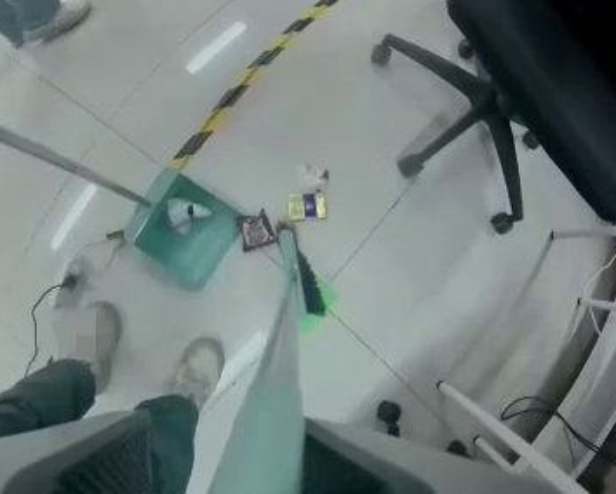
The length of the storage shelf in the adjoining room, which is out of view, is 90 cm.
Question: What distance separates the dark wrapper @ (260, 228) from the camera? No need to be exact.
Answer: About 0.69 meters.

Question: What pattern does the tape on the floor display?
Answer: The tape displays alternating black and yellow diagonal stripes.

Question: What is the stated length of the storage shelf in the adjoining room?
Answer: The stated length of the storage shelf is 90 cm.

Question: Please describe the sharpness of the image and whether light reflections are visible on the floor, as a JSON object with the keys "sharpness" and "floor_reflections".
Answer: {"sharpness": "somewhat soft", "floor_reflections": true}

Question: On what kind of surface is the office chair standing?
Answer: A pale, glossy tiled floor.

Question: Based on this photo, what's the distance between the spot at pixel (279, 61) and the dark wrapper @ (260, 228)? No need to be exact.
Answer: I'd say 0.52 meters.

